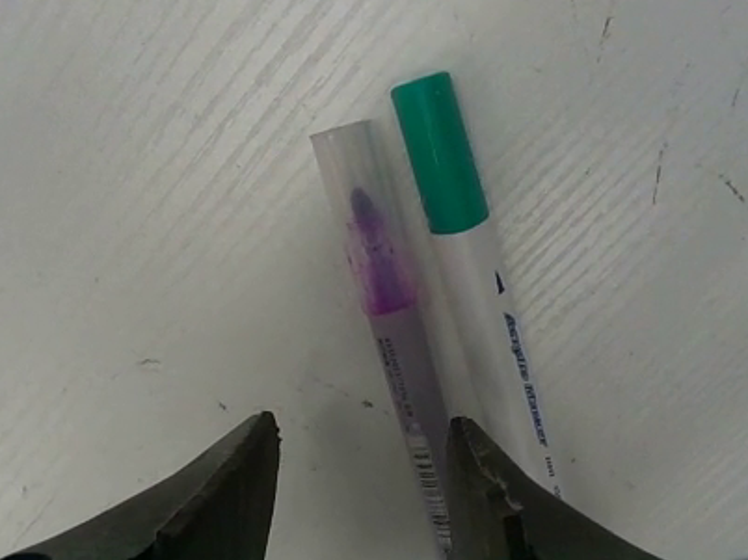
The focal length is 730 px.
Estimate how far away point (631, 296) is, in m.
0.16
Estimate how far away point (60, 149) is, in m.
0.15
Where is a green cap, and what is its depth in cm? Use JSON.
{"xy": [425, 103], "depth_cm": 14.1}
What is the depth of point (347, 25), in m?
0.14
